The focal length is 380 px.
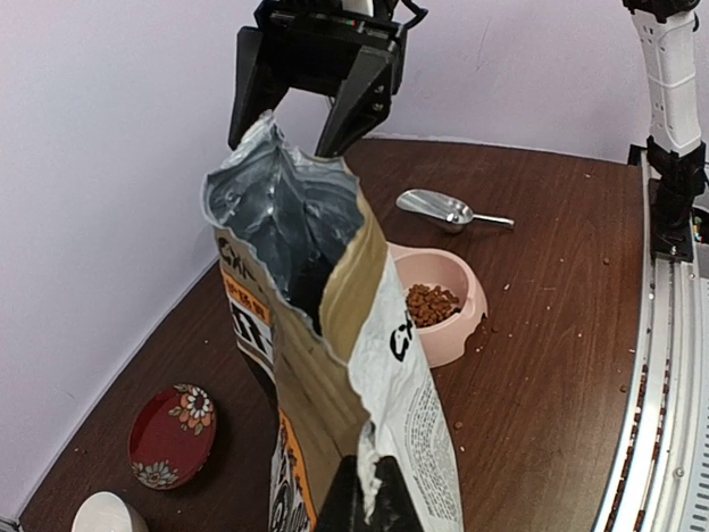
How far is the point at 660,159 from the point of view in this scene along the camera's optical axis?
1.275 feet

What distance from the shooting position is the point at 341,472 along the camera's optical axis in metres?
0.081

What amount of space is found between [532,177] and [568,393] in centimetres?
41.4

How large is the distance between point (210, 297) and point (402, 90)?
623mm

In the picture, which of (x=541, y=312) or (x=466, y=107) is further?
(x=466, y=107)

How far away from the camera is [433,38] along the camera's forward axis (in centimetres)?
69.1

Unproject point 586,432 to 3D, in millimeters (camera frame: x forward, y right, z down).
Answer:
(316, 237, 170)

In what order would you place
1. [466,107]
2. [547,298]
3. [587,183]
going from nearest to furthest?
[547,298]
[587,183]
[466,107]

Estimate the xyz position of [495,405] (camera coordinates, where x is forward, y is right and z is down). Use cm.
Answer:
(37.2, 15.1, 14.9)

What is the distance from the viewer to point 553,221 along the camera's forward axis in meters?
0.537

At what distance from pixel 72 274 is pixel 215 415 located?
1.120 ft

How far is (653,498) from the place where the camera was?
0.787 feet

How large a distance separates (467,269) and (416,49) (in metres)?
0.549

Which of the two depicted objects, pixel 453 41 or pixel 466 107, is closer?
pixel 453 41

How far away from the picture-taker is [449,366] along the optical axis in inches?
16.71

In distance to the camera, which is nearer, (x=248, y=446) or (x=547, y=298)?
(x=248, y=446)

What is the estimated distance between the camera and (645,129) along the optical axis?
56.9 centimetres

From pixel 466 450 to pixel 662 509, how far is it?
0.220 meters

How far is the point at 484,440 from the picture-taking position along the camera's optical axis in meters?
0.349

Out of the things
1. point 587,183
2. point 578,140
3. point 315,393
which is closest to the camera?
point 315,393

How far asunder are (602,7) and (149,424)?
0.997m

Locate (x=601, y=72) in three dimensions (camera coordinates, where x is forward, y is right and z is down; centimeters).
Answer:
(55.1, 46.0, -36.8)

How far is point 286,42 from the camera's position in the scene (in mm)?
212
